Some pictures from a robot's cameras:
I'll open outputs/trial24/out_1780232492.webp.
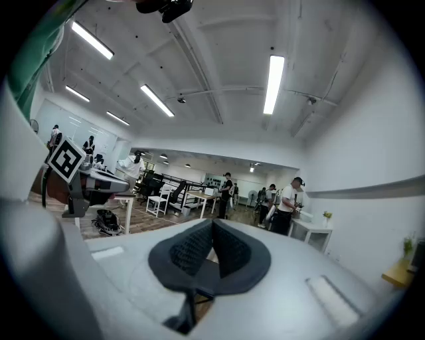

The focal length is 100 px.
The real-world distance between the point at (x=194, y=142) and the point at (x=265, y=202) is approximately 3.60 meters.
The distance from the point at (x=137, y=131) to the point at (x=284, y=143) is 7.68 meters.
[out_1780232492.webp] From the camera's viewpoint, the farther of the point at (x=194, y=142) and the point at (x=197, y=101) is the point at (x=194, y=142).
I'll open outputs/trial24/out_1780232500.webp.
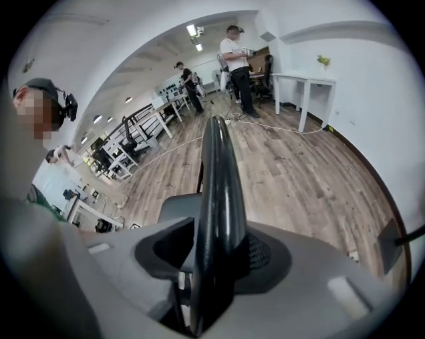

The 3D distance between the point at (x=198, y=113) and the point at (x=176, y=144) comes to 1.91 meters.
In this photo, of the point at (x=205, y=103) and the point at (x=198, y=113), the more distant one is the point at (x=205, y=103).
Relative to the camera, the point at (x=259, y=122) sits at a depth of 1.62 meters.
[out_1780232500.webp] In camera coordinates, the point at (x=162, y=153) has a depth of 2.02 meters.
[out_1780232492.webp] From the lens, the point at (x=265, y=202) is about 3.46 meters away.
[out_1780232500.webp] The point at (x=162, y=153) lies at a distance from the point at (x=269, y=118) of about 2.26 meters.
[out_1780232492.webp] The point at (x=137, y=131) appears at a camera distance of 5.20 meters.
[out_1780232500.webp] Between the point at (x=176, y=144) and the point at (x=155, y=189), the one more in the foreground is the point at (x=155, y=189).
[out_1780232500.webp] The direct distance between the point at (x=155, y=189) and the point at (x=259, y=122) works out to 2.04 meters.
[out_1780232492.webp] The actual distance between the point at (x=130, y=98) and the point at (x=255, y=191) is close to 7.72 meters.
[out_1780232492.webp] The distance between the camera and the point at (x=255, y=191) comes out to 5.73 meters.
